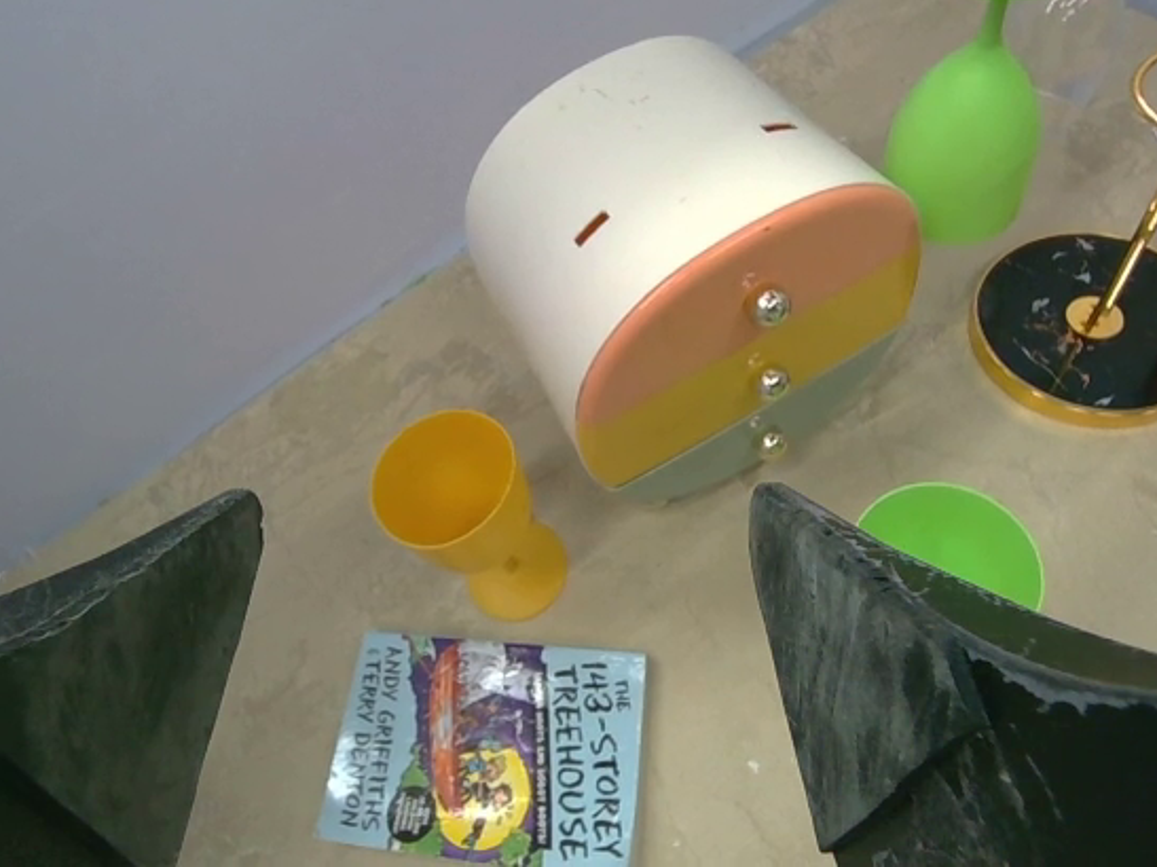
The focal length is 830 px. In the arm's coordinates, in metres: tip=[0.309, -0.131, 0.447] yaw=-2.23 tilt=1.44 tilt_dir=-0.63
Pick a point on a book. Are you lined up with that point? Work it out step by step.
Book: at (483, 751)
Going straight down, the gripper lands at: (691, 803)
Offset right in the image: about -0.126 m
Offset up in the image: about 0.032 m
Image right, in the arm's axes = (cos(yaw), sin(yaw)) = (cos(-2.23), sin(-2.23)) = (-0.612, -0.790)
Image up, in the arm's axes = (-sin(yaw), cos(yaw)) = (0.790, -0.612)
Move = offset right * image right + offset up * image up = -0.126 * (-0.612, -0.790) + 0.032 * (0.790, -0.612) = (0.102, 0.080) m
New position = tip + move = (0.309, -0.131) + (0.102, 0.080) = (0.411, -0.051) m
Distance to move = sqrt(0.102^2 + 0.080^2) = 0.130 m
Lined up (within 0.02 m)? 0.130 >= 0.02, so no
